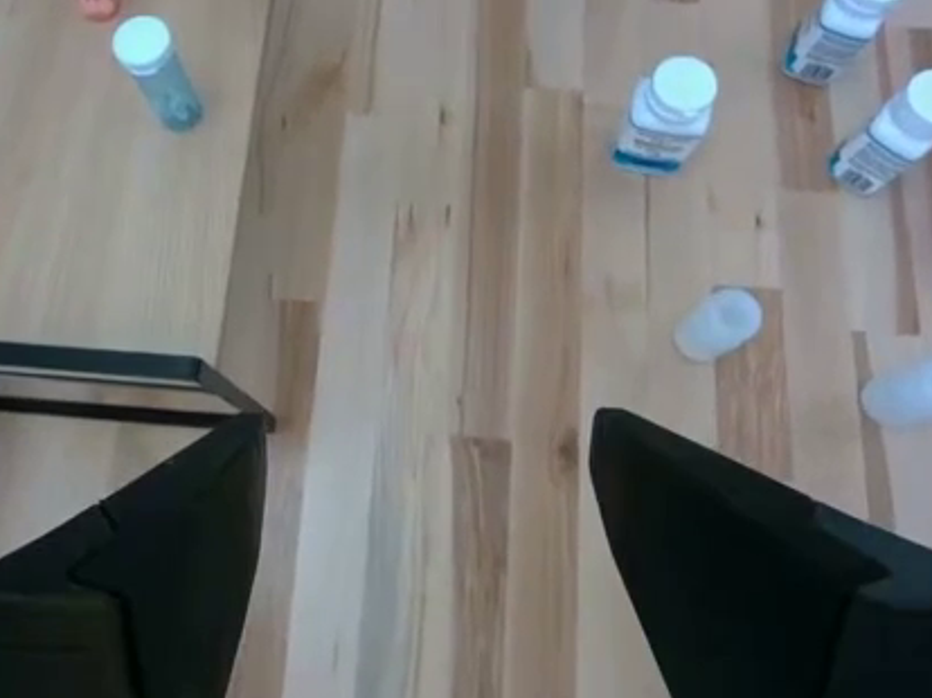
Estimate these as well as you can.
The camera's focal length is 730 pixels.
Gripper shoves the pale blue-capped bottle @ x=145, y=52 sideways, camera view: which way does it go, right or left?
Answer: left
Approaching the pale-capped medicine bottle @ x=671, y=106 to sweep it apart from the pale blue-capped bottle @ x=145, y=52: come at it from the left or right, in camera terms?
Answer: left
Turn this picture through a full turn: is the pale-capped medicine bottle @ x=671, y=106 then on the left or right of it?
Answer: right
